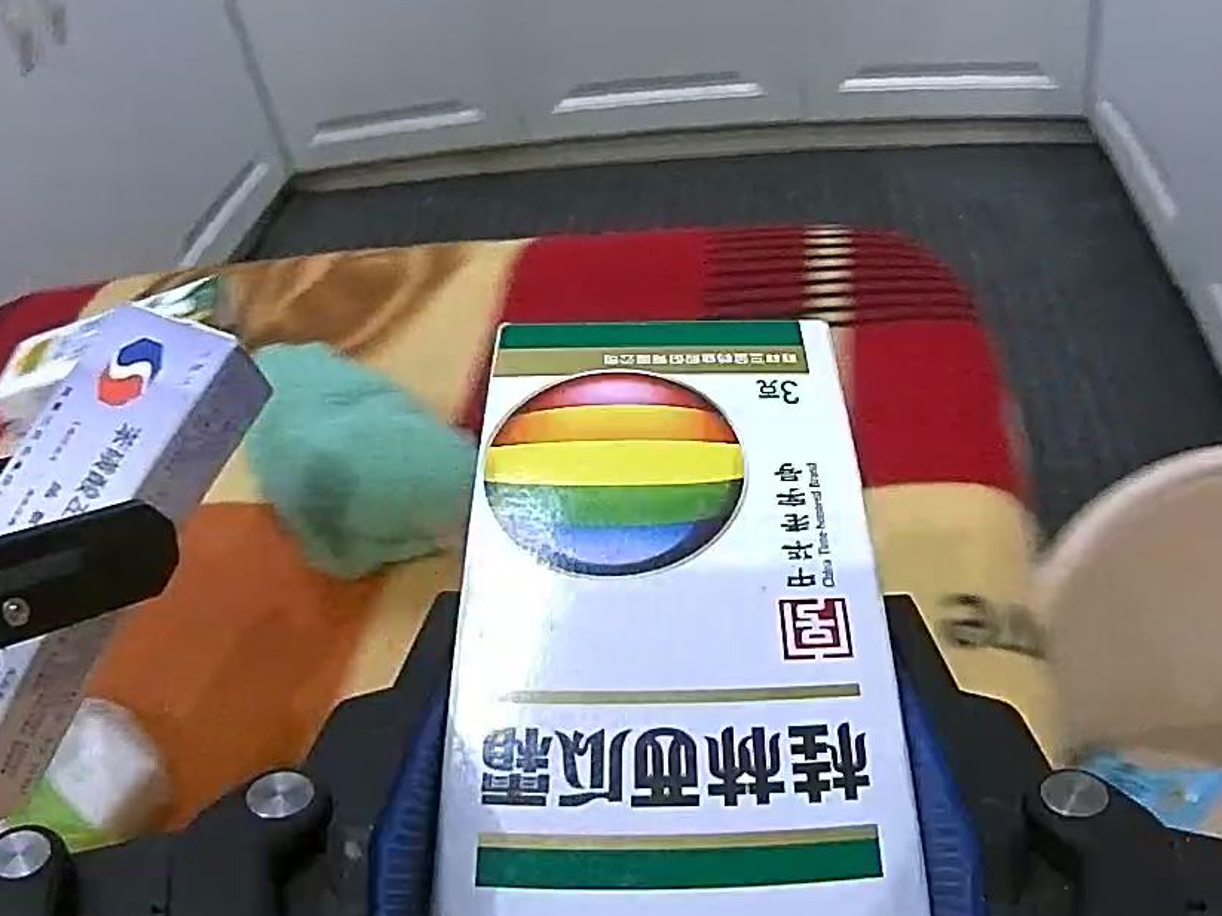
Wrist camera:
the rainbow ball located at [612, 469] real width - 3.3 cm
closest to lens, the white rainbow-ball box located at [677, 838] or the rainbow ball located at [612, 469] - the white rainbow-ball box
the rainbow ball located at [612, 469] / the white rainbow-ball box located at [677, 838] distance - 4.8 cm
